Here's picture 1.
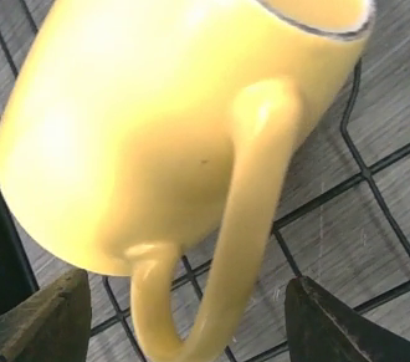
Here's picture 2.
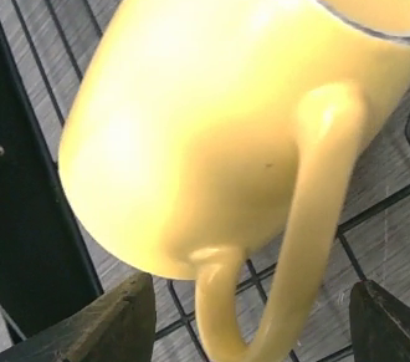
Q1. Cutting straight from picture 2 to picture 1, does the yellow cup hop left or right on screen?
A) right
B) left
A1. B

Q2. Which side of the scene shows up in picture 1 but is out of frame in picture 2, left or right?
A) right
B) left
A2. A

